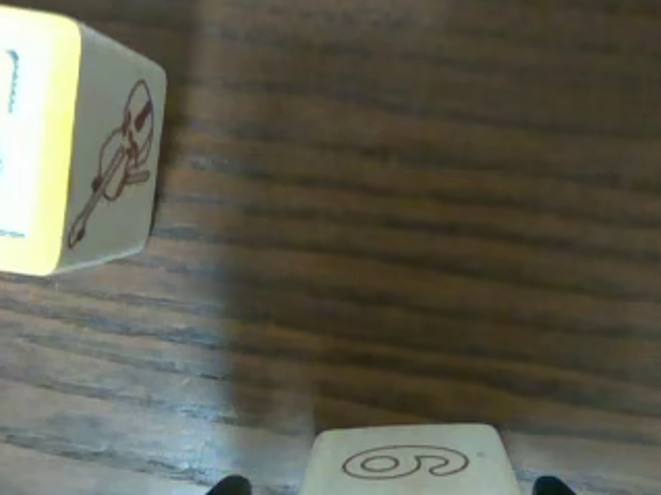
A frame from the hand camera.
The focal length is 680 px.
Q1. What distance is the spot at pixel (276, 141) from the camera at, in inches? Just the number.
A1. 4.2

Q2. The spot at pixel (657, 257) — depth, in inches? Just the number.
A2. 4.1

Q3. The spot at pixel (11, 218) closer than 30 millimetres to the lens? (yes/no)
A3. No.

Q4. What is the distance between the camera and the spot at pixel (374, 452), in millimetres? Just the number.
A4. 99

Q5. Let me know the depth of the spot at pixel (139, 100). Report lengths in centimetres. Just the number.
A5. 9.8

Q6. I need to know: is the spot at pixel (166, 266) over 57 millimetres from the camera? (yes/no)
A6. Yes.

